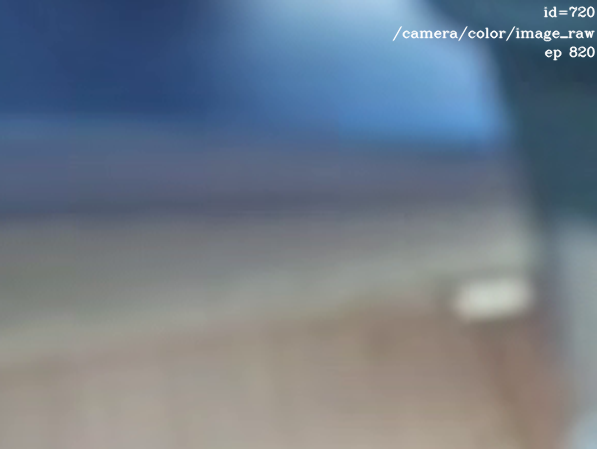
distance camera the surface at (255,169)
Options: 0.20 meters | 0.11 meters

0.11 meters

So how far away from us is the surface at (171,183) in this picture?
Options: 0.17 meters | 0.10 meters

0.10 meters

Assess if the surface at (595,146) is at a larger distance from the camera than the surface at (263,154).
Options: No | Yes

No

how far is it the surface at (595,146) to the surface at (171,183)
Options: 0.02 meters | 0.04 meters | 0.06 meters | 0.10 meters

0.06 meters

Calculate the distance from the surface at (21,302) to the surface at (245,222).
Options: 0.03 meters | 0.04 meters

0.04 meters

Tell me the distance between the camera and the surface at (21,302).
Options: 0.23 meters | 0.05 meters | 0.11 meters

0.11 meters

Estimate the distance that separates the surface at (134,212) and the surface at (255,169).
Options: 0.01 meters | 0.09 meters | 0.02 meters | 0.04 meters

0.02 meters

